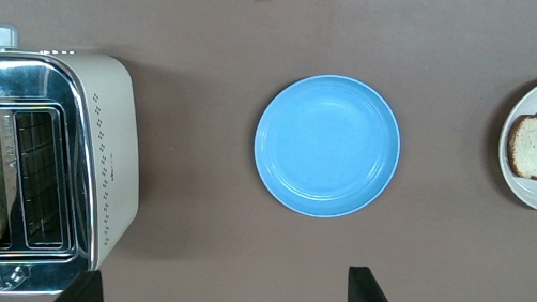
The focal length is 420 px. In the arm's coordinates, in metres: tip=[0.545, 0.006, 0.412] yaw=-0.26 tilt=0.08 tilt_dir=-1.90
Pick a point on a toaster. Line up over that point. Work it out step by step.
Toaster: at (32, 153)
Spot straight below the gripper: (249, 114)
Error right in the picture ≈ -0.215 m
Error up in the picture ≈ -0.009 m
Picture right, in the arm's axes = (cos(yaw), sin(yaw)) = (cos(-0.26), sin(-0.26)) = (0.966, -0.257)
Picture up, in the arm's axes = (-sin(yaw), cos(yaw)) = (0.257, 0.966)
Move = error right × picture right + error up × picture up = -0.215 × (0.966, -0.257) + (-0.009) × (0.257, 0.966) = (-0.210, 0.047) m
Target = tip + move = (0.545, 0.006) + (-0.210, 0.047) = (0.335, 0.053) m
Distance to move = √((-0.210)² + 0.047²) = 0.215 m
Lined up before the move (within 0.02 m)? 0.215 ≥ 0.02, so no
